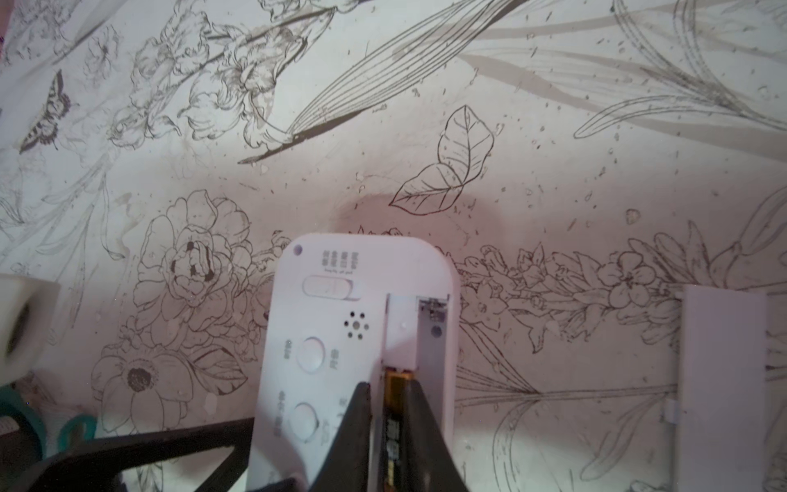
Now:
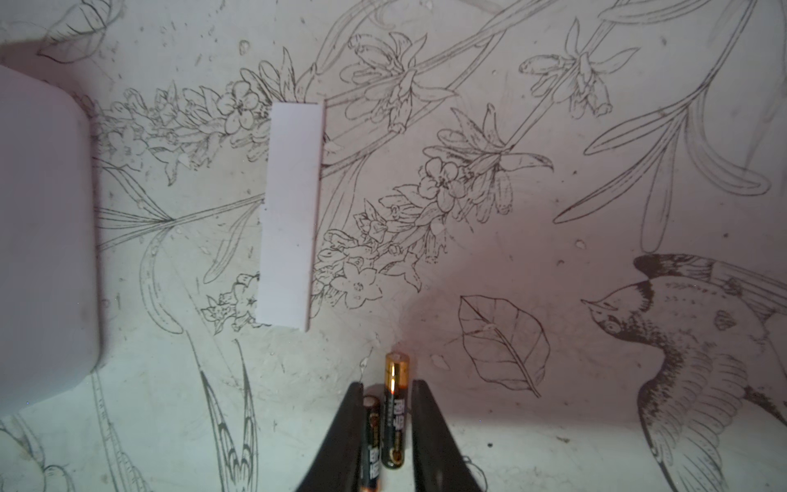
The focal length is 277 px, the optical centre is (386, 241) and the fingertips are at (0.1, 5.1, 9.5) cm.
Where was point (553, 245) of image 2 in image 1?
out of view
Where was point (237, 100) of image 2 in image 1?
[625, 272]
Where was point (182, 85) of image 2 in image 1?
[551, 248]
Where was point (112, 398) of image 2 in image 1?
out of view
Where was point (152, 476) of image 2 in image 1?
out of view
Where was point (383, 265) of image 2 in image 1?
out of view
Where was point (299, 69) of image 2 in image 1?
[714, 246]
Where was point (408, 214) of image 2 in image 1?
out of view
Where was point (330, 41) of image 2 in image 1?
[759, 219]
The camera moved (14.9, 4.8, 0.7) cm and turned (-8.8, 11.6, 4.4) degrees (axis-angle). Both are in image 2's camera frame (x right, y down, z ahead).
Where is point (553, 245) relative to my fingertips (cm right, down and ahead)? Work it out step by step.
Match in image 1: out of view, so can't triangulate
Depth by eye ≈ 11.8 cm
Right of the camera = (x - centre x) * depth / focal length = (553 - 386) * 11.8 / 277 = 7.1 cm
Down from the camera = (y - centre y) * depth / focal length = (245 - 241) * 11.8 / 277 = 0.2 cm
From the fingertips = (right, down, depth) - fingertips = (7.1, 0.2, 11.8) - (0.1, 5.1, 9.5) = (7.0, -4.9, 2.3) cm
Would closing now pinch that exact spot? no
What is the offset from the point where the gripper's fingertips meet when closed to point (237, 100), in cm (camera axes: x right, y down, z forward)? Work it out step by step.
Match in image 1: (625, 272)
Lens distortion: small
With the camera's turn undone = (625, 272) rotated by (8.8, -11.6, -4.4) degrees = (541, 214)
Disparity in x = 541 - 237 = 304 px
Pixels from centre = 541 - 386 = 155 px
Depth = (focal length * move right - pixels from centre * move ahead) / disparity = (277 * 14.9 - 155 * 0.7) / 304 = (4127.3 - 108.5) / 304 = 4018.8 / 304 = 13.2 cm
Right of the camera ≈ -7.1 cm
Down from the camera ≈ -6.3 cm
From the fingertips = (right, down, depth) - fingertips = (-7.1, -6.3, 13.2) - (0.1, 5.1, 9.5) = (-7.2, -11.4, 3.7) cm
Would closing now pinch that exact spot? no
